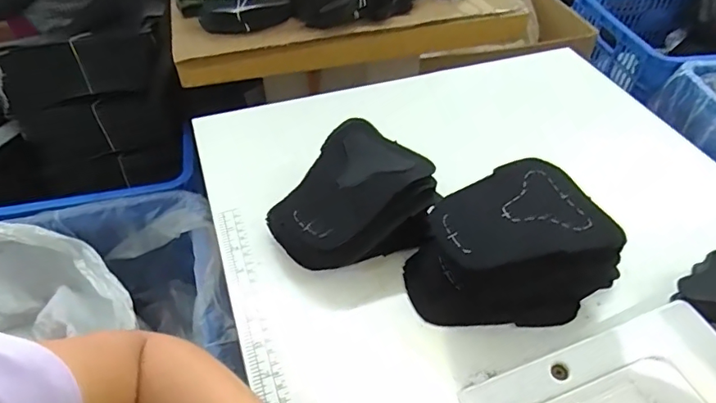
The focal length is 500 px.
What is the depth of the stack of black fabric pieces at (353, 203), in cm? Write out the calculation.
Edges: (408, 148), (311, 270)
Actual size ~ 14.2 cm
Size in pixels = sqrt((408 - 311)**2 + (270 - 148)**2) = 156 px
Distance from the camera = focal length * actual size / size in pixels = 500 * 14.2 / 156 = 45.5 cm
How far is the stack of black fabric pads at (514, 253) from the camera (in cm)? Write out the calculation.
Edges: (406, 260), (620, 258)
Actual size ~ 18.0 cm
Size in pixels = sqrt((620 - 406)**2 + (260 - 258)**2) = 214 px
Distance from the camera = focal length * actual size / size in pixels = 500 * 18.0 / 214 = 42.1 cm
